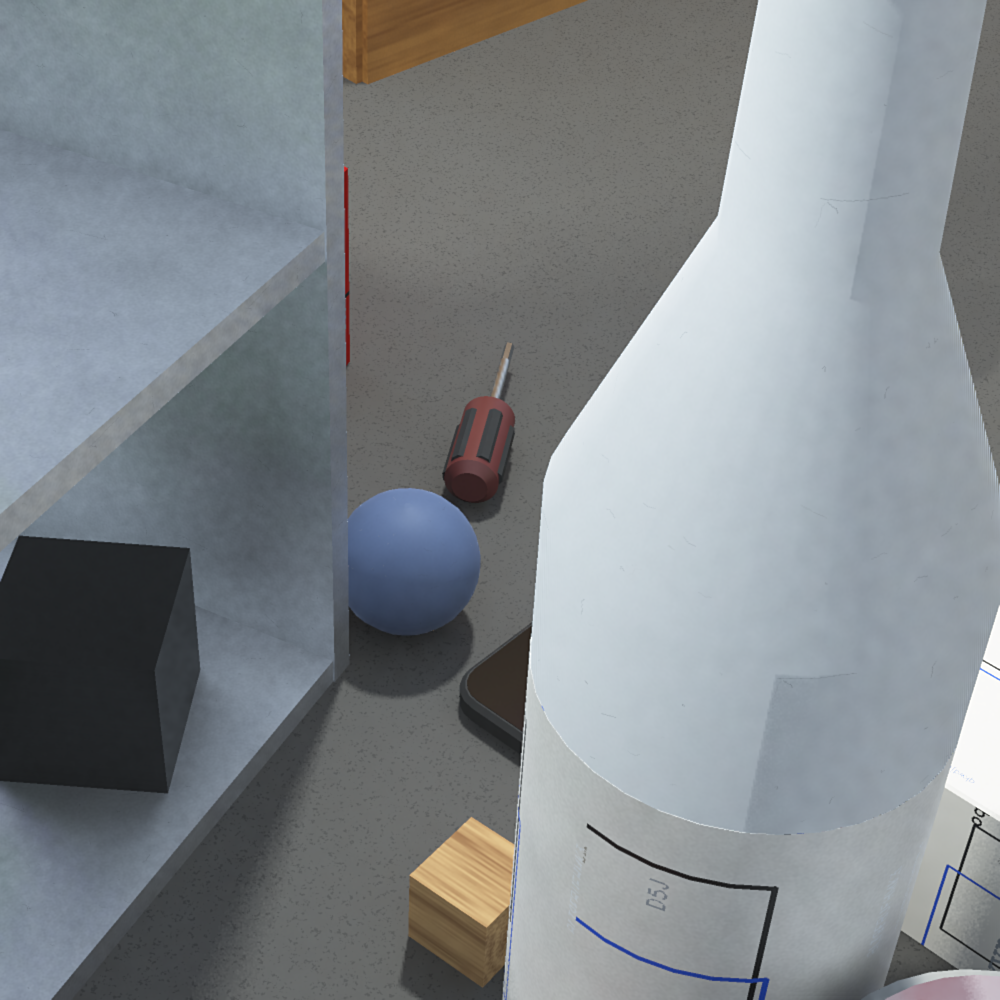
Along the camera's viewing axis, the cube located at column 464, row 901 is 428 mm out.
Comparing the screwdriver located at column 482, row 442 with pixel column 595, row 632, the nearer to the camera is pixel column 595, row 632.
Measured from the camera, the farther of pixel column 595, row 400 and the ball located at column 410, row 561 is the ball located at column 410, row 561.
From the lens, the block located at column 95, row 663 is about 442 mm away.
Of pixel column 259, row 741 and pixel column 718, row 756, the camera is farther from pixel column 259, row 741.
